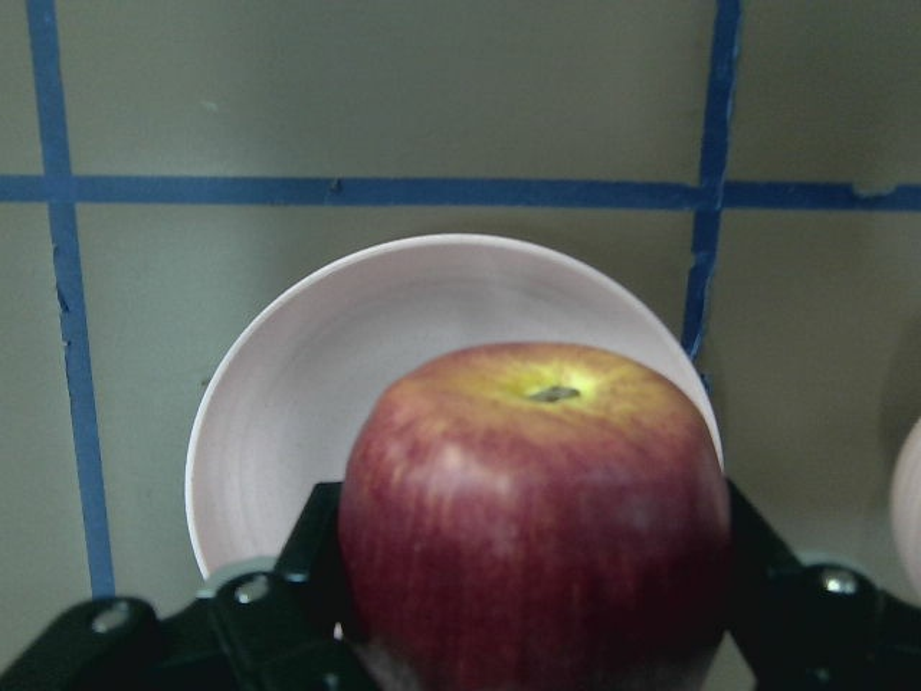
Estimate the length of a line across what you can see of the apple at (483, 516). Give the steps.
Real size ~ 7.3 cm
Edge pixels: (338, 516), (728, 516)
Apparent size = 728 - 338 = 390 px
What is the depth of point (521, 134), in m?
0.243
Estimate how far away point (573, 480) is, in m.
0.110
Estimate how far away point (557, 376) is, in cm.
13.4
